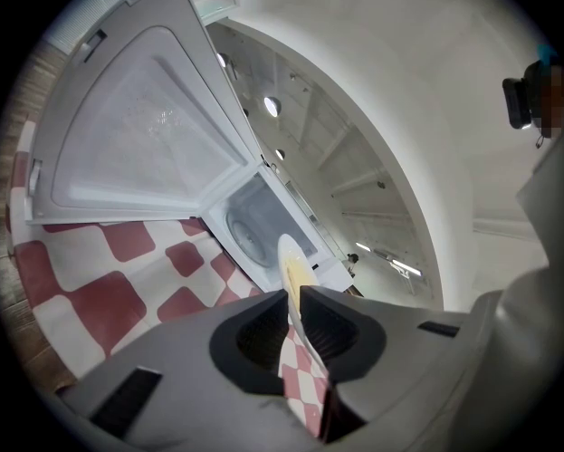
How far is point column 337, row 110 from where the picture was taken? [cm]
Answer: 203.0 cm
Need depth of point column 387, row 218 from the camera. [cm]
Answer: 272.2 cm
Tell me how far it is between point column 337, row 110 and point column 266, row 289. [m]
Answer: 3.133 m
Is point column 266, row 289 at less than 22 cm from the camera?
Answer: no
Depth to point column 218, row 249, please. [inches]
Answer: 14.4 in
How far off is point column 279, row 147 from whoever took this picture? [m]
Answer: 4.048 m
